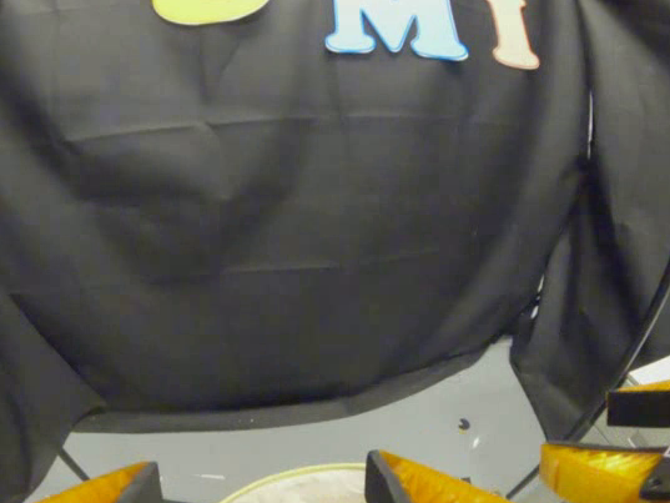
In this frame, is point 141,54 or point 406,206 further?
point 406,206

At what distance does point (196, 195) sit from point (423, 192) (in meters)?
0.53

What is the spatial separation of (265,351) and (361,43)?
2.955 ft

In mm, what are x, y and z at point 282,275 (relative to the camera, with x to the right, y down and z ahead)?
(-123, 63, 934)

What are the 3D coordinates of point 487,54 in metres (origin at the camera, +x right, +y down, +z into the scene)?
(0.407, -0.555, 0.845)

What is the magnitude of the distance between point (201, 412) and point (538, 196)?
1.25m

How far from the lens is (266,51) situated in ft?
2.37

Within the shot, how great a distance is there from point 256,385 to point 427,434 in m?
0.58

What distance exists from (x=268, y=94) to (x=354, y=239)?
42.1 cm

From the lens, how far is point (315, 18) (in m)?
0.72

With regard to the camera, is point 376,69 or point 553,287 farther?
point 553,287

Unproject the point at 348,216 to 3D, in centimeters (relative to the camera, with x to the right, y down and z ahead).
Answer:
(3.3, -9.1, 91.5)

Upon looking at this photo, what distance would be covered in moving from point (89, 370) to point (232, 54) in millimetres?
1004

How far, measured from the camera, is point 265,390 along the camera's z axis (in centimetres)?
110.5

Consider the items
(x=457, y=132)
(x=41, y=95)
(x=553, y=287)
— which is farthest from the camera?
(x=553, y=287)

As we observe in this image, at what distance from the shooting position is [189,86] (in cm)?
71.1

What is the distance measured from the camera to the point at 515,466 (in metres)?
1.09

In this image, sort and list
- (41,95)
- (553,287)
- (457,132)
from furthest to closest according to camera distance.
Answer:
(553,287) > (457,132) > (41,95)

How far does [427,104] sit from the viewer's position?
85.2cm

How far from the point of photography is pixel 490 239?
3.616 ft

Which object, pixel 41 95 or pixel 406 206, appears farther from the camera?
pixel 406 206

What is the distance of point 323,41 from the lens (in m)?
0.74

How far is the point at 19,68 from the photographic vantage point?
0.58m
